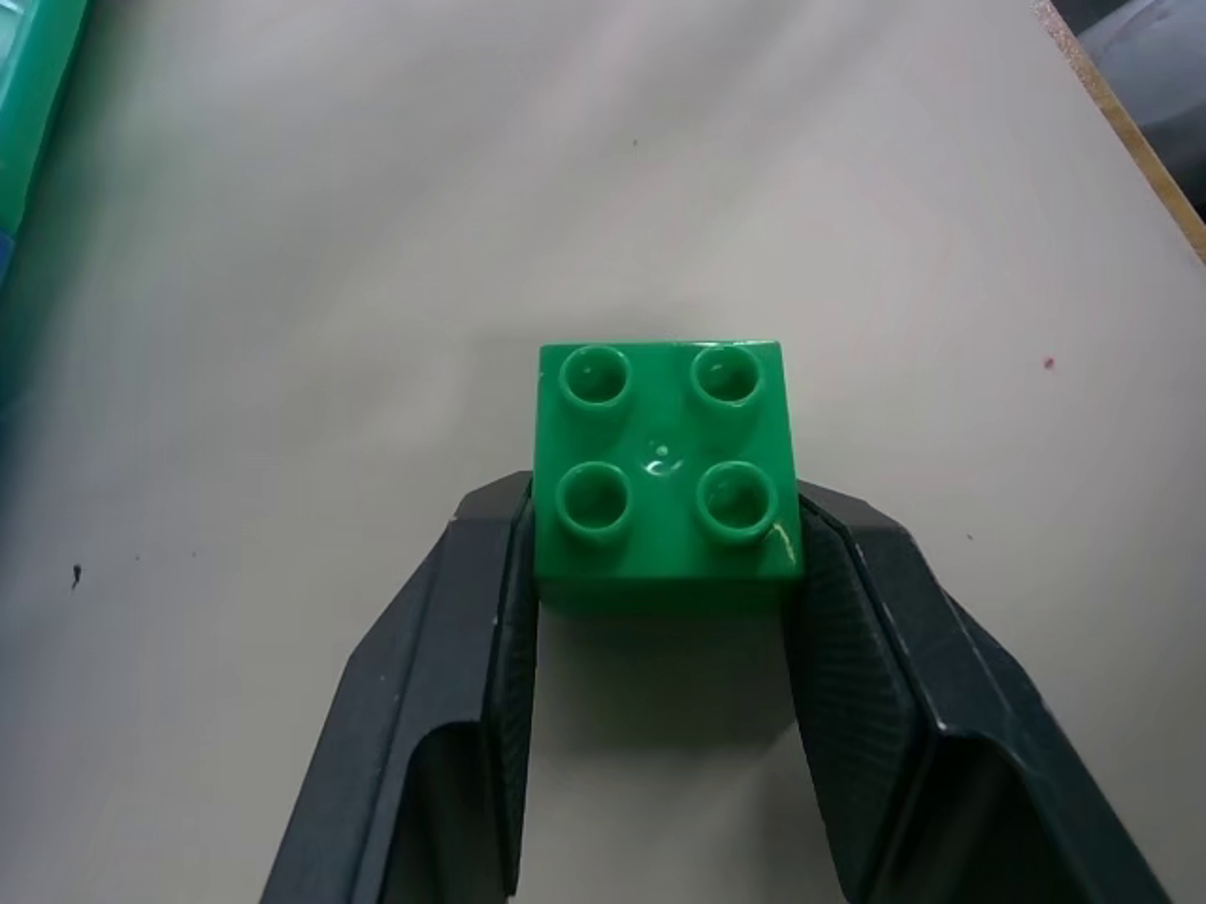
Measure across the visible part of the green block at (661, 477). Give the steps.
True size ≈ 3.0 cm
Opposite edges: (534, 477), (794, 477)
Size in pixels = 794 − 534 = 260 px
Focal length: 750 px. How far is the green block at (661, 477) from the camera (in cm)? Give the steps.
Depth = focal length × true size ÷ size in pixels = 750 × 3.0 ÷ 260 = 8.7 cm
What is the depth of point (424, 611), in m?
0.069
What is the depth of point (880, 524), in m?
0.079
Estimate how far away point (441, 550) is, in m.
0.076
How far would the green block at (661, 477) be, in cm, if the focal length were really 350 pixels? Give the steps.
Depth = focal length × true size ÷ size in pixels = 350 × 3.0 ÷ 260 = 4.0 cm
